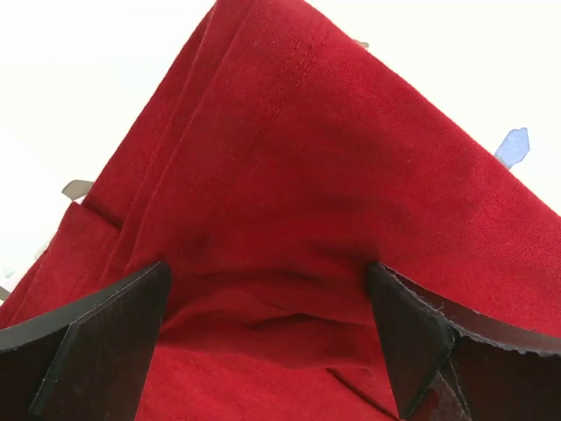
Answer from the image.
From the wrist camera view, how far is the red cloth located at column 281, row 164 from the fingertips? No need to be exact. Say it as you would aloud.
Answer: Five centimetres
